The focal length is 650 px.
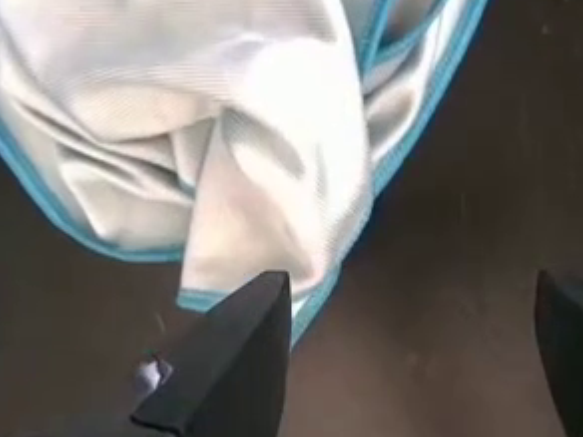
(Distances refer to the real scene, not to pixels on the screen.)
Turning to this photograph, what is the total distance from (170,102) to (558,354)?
140mm

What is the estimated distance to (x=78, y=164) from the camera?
239mm

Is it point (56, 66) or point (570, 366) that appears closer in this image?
point (570, 366)

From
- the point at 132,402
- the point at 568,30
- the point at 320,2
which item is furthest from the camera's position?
the point at 568,30

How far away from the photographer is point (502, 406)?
240 millimetres

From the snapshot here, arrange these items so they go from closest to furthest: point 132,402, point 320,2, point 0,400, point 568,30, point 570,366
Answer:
point 132,402
point 570,366
point 320,2
point 568,30
point 0,400

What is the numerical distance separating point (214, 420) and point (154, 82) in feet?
0.473

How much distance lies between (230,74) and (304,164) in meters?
0.033

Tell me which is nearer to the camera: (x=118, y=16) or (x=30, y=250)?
(x=118, y=16)

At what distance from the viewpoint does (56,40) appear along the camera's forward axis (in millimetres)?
215

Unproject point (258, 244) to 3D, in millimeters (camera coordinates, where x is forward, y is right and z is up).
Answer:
(216, -10, -8)

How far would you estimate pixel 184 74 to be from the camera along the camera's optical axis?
7.49 inches

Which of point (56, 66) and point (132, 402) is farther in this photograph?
point (56, 66)

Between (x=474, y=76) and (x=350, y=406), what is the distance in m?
0.132

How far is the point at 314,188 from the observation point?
189mm

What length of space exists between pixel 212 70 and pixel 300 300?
82 millimetres

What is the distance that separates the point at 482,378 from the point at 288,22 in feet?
0.481

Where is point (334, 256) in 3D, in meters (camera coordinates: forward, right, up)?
(0.205, 0.014, -0.012)

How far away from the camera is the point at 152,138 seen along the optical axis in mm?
220

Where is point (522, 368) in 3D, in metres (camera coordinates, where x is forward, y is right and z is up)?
(0.239, 0.087, -0.056)

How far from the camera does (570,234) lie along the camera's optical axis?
235 millimetres

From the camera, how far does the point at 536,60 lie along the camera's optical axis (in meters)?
0.234

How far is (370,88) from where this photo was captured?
8.55 inches
